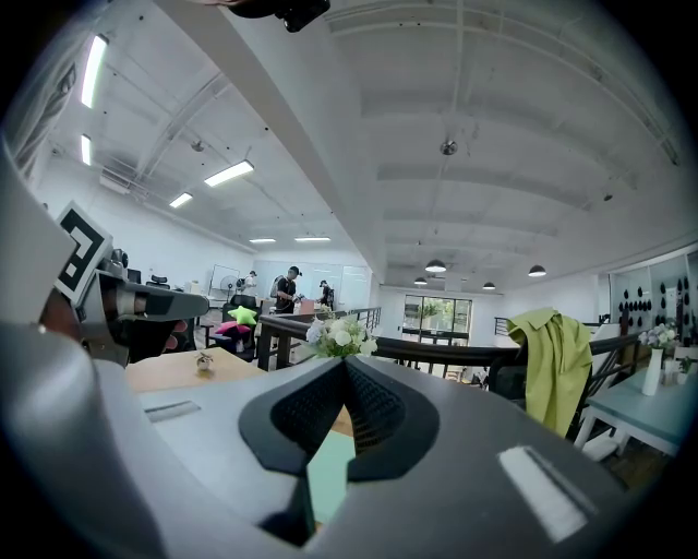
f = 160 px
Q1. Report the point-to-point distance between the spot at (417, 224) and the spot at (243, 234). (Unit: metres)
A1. The 3D distance between the spot at (417, 224) and the spot at (243, 234) comes to 6.26 meters.

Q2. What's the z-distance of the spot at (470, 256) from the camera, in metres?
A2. The range from the camera to the spot at (470, 256) is 5.27 meters.

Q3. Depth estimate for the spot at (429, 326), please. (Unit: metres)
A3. From the lens, the spot at (429, 326) is about 6.75 meters away.

